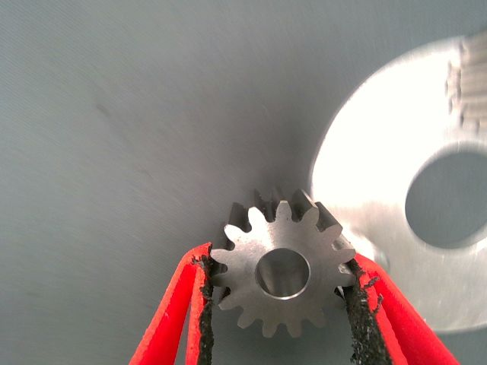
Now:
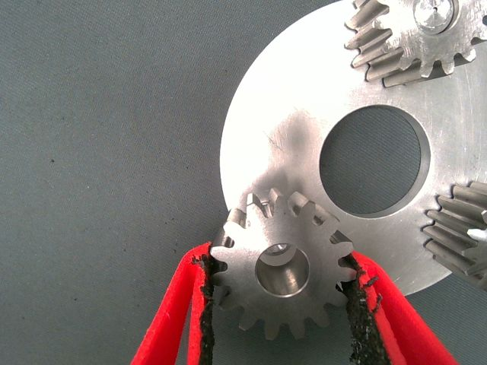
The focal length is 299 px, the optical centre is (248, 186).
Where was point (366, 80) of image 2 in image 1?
[461, 116]
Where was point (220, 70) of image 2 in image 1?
[318, 95]
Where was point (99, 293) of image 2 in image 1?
hidden
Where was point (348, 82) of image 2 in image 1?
[444, 119]
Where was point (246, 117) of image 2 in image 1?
[341, 144]
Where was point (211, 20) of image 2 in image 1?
[315, 45]
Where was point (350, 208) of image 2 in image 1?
[424, 239]
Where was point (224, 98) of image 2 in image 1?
[319, 122]
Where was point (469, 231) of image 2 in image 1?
out of view
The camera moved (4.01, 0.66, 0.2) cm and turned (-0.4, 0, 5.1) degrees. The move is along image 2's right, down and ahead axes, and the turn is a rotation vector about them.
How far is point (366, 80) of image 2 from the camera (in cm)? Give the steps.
In image 1: (461, 116)
Lens distortion: small
Corrected for the turn = (461, 116) rotated by (0.4, 0, -5.1) degrees = (454, 95)
Disparity in x = 454 - 366 = 88 px
Pixels from centre = 454 - 248 = 206 px
Depth = (focal length × move right - pixels from centre × move ahead) / disparity = (299 × 4.01 - 206 × 0.2) / 88 = (1198.99 - 41.2) / 88 = 1157.79 / 88 = 13.2 cm
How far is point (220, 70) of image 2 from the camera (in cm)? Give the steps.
In image 1: (318, 95)
Lens distortion: small
Corrected for the turn = (318, 95) rotated by (0.4, 0, -5.1) degrees = (310, 87)
Disparity in x = 310 - 220 = 90 px
Pixels from centre = 310 - 248 = 62 px
Depth = (focal length × move right - pixels from centre × move ahead) / disparity = (299 × 4.01 - 62 × 0.2) / 90 = (1198.99 - 12.4) / 90 = 1186.59 / 90 = 13.2 cm
